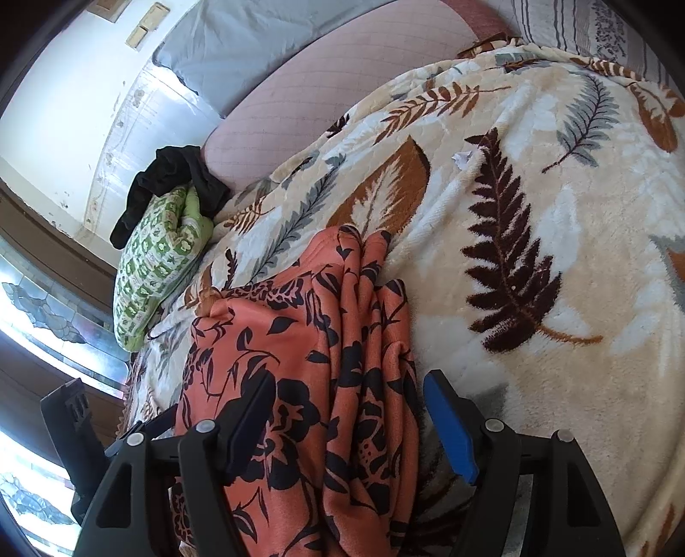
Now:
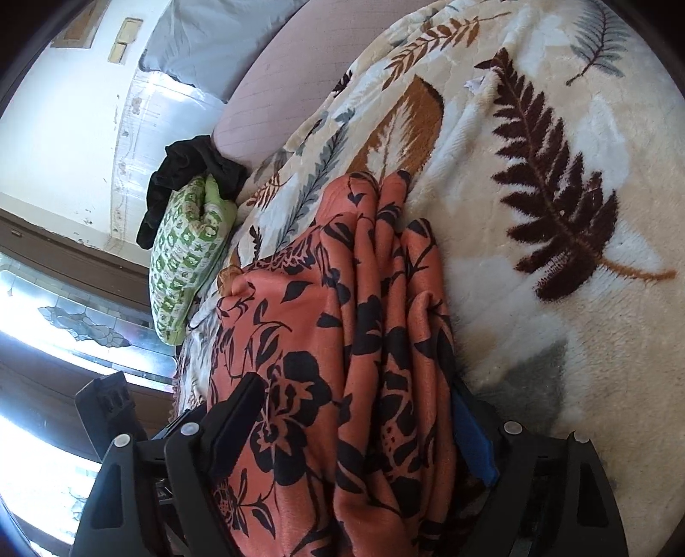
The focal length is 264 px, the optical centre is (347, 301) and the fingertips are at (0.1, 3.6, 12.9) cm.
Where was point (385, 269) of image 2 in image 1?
[365, 318]
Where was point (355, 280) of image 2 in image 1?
[342, 327]
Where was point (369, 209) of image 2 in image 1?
[354, 264]
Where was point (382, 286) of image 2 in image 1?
[362, 333]
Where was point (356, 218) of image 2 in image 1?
[343, 271]
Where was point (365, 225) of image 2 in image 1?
[351, 279]
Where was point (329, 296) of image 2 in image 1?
[321, 338]
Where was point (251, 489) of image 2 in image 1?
[231, 498]
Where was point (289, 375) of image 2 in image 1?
[283, 397]
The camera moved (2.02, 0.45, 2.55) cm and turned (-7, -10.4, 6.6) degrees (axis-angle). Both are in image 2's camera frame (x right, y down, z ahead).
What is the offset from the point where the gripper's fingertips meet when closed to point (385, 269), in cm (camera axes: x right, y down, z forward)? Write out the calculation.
Same point in image 1: (365, 318)
Lens distortion: small
Without the rotation = (365, 318) rotated by (7, 10.4, -6.6) degrees = (414, 281)
Shift in x = 414 - 385 = 29 px
Pixels from centre = 414 - 347 = 67 px
Depth = (focal length · move right - pixels from centre · move ahead) / shift = (264 · 2.02 - 67 · 2.55) / 29 = (533.28 - 170.85) / 29 = 362.43 / 29 = 12.5 cm
Right of the camera = (x - centre x) · depth / focal length = (385 - 347) · 12.5 / 264 = 1.8 cm
Down from the camera = (y - centre y) · depth / focal length = (269 - 301) · 12.5 / 264 = -1.5 cm
From the fingertips = (right, down, depth) - fingertips = (1.8, -1.5, 12.5) - (0.1, 3.6, 12.9) = (1.7, -5.1, -0.4) cm
Between the fingers? no
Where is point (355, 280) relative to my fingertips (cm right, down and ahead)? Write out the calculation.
Same point in image 1: (342, 327)
Lens distortion: small
Without the rotation = (342, 327) rotated by (7, 10.4, -6.6) degrees = (391, 292)
Shift in x = 391 - 355 = 36 px
Pixels from centre = 391 - 347 = 44 px
Depth = (focal length · move right - pixels from centre · move ahead) / shift = (264 · 2.02 - 44 · 2.55) / 36 = (533.28 - 112.2) / 36 = 421.08 / 36 = 11.7 cm
Right of the camera = (x - centre x) · depth / focal length = (355 - 347) · 11.7 / 264 = 0.4 cm
Down from the camera = (y - centre y) · depth / focal length = (280 - 301) · 11.7 / 264 = -0.9 cm
From the fingertips = (right, down, depth) - fingertips = (0.4, -0.9, 11.7) - (0.1, 3.6, 12.9) = (0.3, -4.5, -1.2) cm
Between the fingers? no
